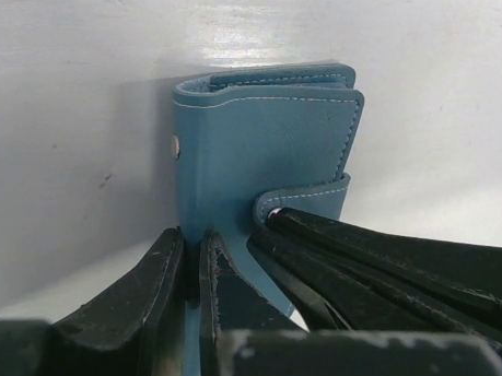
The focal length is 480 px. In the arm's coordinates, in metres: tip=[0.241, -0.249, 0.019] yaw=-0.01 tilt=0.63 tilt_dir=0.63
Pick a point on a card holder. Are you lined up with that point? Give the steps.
Card holder: at (268, 150)
Where the gripper would land if lowered vertically: (174, 215)
Gap right in the image ≈ 0.028 m
Gap up in the image ≈ 0.024 m
Image right, in the arm's axes = (cos(yaw), sin(yaw)) = (cos(-0.01), sin(-0.01)) = (1.000, -0.010)
Image up, in the arm's axes = (-sin(yaw), cos(yaw)) = (0.010, 1.000)
Move = gap right × image right + gap up × image up = 0.028 × (1.000, -0.010) + 0.024 × (0.010, 1.000) = (0.028, 0.024) m
Target = tip + move = (0.241, -0.249) + (0.028, 0.024) = (0.269, -0.225) m
Distance to move = √(0.028² + 0.024²) = 0.037 m
Lined up (within 0.02 m)? 0.037 ≥ 0.02, so no
